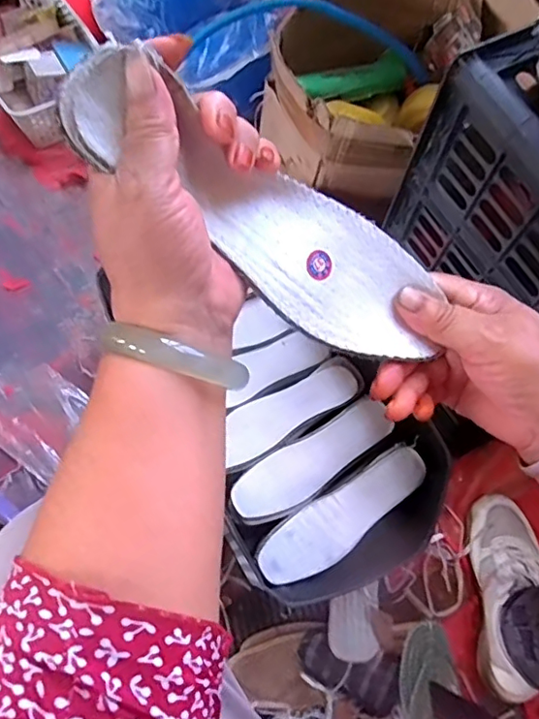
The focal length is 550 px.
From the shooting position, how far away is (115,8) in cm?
77.2

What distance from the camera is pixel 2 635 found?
0.717 ft

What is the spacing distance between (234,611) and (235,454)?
0.651 ft

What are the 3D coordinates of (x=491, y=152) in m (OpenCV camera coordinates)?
(0.188, -0.175, 0.465)

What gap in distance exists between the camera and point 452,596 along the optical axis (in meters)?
0.718

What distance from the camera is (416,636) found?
0.662m

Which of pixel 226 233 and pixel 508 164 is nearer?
pixel 226 233

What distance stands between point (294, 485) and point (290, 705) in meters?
0.258

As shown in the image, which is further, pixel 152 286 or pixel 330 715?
pixel 330 715

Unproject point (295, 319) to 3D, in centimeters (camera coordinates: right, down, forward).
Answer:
(1.3, -2.1, 28.6)

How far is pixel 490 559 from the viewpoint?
2.289 ft

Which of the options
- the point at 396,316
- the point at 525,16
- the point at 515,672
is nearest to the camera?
the point at 396,316

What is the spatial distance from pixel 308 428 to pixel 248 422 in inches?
3.17

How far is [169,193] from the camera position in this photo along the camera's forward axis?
0.774 ft

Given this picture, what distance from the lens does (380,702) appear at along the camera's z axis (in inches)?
26.51

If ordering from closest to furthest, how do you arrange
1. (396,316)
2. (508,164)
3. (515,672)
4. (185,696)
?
(185,696)
(396,316)
(508,164)
(515,672)

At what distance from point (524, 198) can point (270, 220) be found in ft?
0.919

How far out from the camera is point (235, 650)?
2.209ft

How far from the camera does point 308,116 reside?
71.6 centimetres

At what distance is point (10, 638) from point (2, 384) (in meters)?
0.655

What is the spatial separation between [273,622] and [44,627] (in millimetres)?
537

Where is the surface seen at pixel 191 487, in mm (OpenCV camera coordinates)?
(-34, 56, 242)

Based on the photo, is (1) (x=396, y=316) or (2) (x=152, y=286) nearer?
(2) (x=152, y=286)
